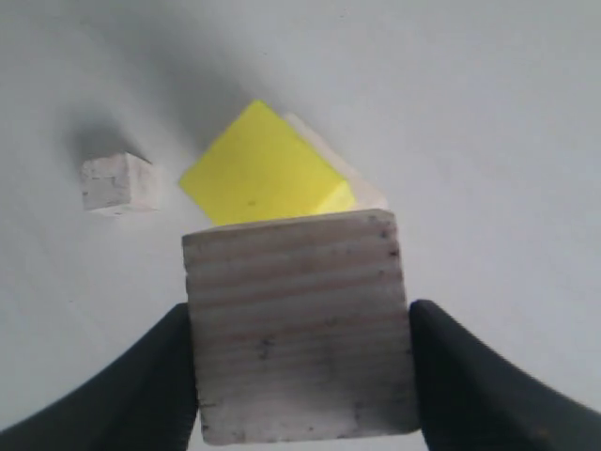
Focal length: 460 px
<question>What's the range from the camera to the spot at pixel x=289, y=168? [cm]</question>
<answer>22.0</answer>
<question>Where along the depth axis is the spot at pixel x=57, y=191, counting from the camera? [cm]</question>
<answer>40.9</answer>
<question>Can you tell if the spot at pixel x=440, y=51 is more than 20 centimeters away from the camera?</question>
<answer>Yes</answer>
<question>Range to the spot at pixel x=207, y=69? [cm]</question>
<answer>39.8</answer>
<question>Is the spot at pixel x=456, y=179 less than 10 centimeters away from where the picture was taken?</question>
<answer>No</answer>
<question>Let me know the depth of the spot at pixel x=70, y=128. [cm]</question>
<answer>41.6</answer>
